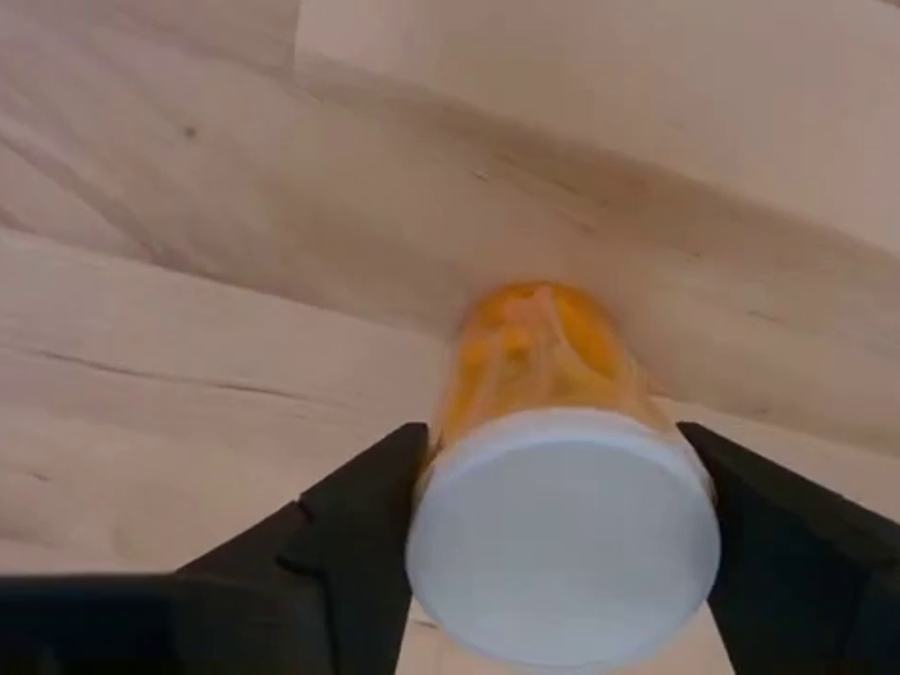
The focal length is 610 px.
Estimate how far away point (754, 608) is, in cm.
7.8
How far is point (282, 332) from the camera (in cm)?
14.1
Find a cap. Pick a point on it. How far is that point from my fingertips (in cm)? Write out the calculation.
Where the fingertips would meet: at (557, 445), depth ≈ 10.9 cm
Cap: at (565, 537), depth ≈ 8.2 cm
Forward = object depth − fingertip depth = 8.2 − 10.9 = -2.7 cm
Right of the fingertips ≈ -0.2 cm
Down from the fingertips ≈ 0.8 cm
Distance = √(forward² + right² + down²) = √((-2.7)² + (-0.2)² + 0.8²) = 2.8 cm
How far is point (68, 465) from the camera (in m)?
0.156
